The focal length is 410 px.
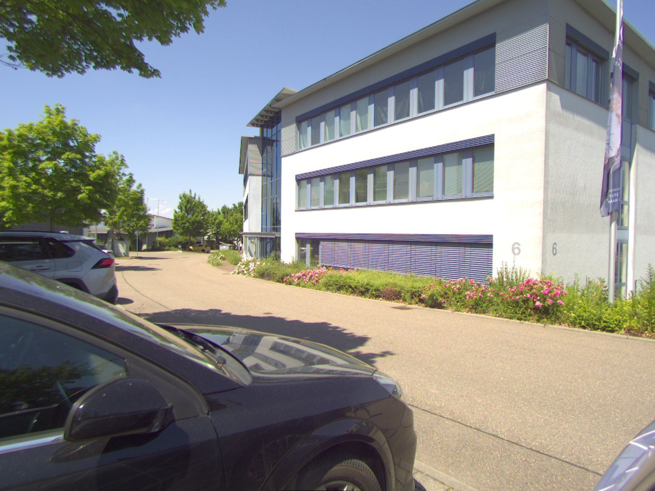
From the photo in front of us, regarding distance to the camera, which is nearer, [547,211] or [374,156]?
[547,211]

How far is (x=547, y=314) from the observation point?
878 cm

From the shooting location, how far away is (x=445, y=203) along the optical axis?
1504 cm

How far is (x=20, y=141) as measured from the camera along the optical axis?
19884mm

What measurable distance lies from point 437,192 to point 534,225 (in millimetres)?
3924

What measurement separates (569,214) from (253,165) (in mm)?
23689

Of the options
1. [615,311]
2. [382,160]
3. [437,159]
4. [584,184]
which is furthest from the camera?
[382,160]

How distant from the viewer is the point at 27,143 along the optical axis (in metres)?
20.3

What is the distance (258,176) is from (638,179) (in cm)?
2380

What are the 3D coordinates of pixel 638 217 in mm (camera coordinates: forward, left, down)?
(16791, -12607, -1106)

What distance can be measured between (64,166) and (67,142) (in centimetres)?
139

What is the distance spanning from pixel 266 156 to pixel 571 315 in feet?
83.2

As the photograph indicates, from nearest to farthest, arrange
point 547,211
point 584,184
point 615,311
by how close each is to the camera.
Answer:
1. point 615,311
2. point 547,211
3. point 584,184

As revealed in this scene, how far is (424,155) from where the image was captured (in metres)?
16.0

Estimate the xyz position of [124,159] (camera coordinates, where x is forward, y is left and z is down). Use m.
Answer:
(37.99, 19.26, -7.85)

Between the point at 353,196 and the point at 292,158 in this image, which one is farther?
the point at 292,158

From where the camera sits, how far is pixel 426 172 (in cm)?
1655

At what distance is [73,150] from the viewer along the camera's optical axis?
2182 cm

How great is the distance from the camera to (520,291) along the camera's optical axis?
920cm

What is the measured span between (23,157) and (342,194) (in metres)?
16.5

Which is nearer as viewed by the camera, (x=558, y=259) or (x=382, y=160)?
(x=558, y=259)

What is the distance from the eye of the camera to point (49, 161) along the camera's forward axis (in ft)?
67.2

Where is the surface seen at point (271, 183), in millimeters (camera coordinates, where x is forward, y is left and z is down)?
(29685, 4102, -4375)
